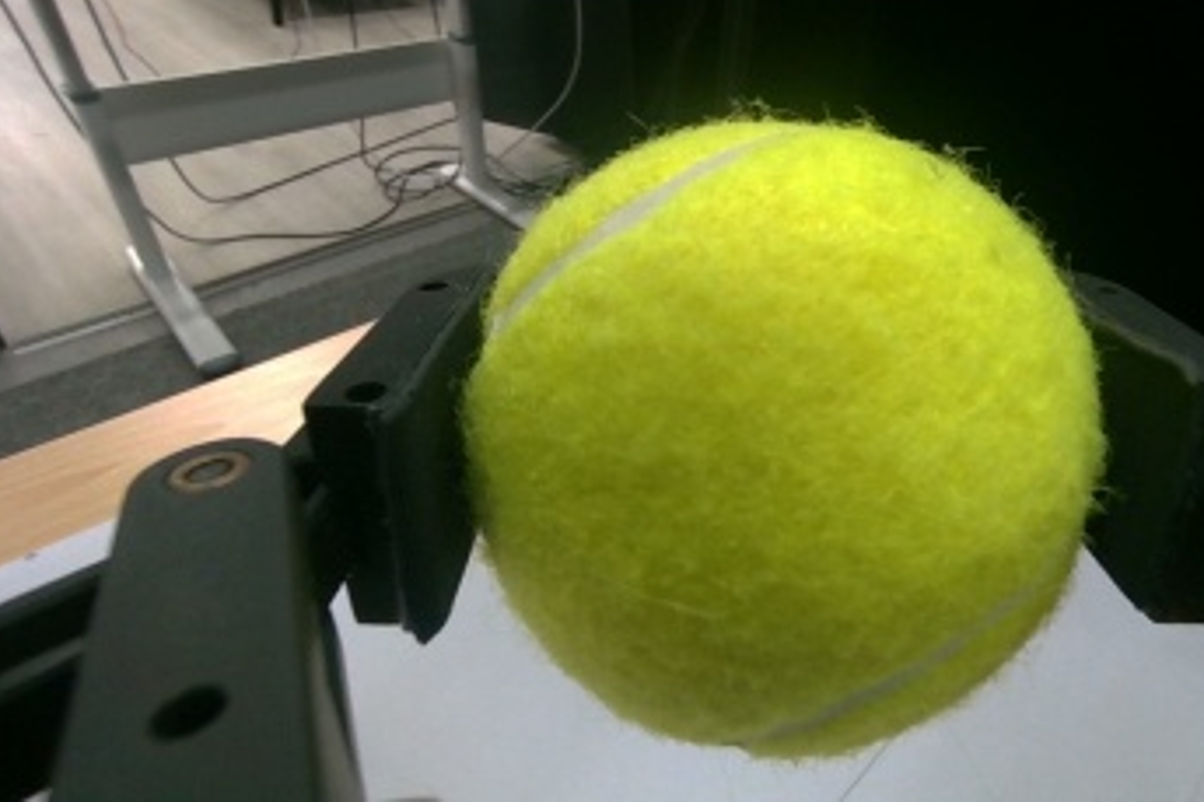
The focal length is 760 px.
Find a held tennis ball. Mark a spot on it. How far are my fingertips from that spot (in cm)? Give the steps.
Where the fingertips would meet: at (743, 349), depth ≈ 10.8 cm
Held tennis ball: at (782, 425), depth ≈ 7.0 cm
Forward = object depth − fingertip depth = 7.0 − 10.8 = -3.8 cm
Right of the fingertips ≈ 0.2 cm
Down from the fingertips ≈ 0.9 cm
Distance = √(forward² + right² + down²) = √((-3.8)² + 0.2² + 0.9²) = 3.9 cm
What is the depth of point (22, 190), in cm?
187.8
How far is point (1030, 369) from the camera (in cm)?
7.6
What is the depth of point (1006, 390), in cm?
7.4
